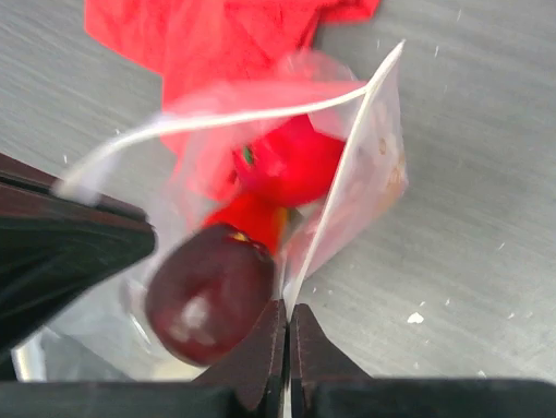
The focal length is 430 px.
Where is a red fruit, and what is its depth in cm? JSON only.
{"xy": [210, 288], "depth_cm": 22.1}
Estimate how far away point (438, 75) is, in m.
0.308
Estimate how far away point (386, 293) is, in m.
0.337
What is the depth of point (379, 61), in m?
0.320
